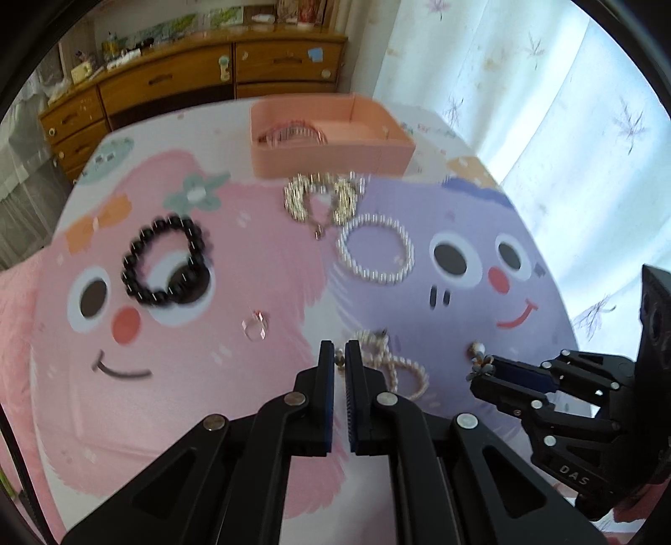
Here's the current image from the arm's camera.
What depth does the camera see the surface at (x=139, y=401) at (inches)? 5.6 in
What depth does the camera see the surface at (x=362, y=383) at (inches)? 3.5 in
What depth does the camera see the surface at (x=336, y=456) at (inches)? 6.0 in
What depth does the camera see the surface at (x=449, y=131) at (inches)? 15.5 in
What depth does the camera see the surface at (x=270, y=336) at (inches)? 7.2 in
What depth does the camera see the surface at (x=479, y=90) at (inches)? 11.4 in
